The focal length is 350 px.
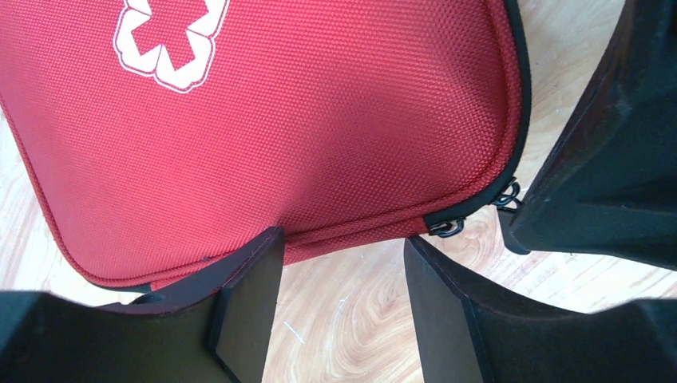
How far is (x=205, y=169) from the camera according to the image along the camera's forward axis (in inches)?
6.15

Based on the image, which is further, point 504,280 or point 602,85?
point 504,280

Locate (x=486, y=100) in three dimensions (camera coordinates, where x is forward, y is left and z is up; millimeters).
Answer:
(114, -47, 31)

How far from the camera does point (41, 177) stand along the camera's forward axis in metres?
0.20

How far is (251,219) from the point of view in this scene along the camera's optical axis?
15.2cm

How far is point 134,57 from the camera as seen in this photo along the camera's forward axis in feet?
0.51

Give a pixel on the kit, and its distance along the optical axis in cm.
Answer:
(319, 120), 13.3 cm

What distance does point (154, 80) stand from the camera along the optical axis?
0.15 m

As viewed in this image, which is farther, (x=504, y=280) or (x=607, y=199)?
(x=504, y=280)

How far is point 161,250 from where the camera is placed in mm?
176

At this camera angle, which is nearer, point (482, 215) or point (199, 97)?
point (199, 97)

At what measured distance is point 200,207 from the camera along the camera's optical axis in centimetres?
16.1

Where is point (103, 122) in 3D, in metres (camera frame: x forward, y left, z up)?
(0.171, 0.121, 0.036)

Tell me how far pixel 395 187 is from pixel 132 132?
0.428 ft

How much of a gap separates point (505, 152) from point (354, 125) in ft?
0.18

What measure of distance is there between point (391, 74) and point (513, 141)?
4.7 centimetres

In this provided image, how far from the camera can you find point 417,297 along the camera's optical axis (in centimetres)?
11.7

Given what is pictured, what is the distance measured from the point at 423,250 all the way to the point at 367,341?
0.17 m
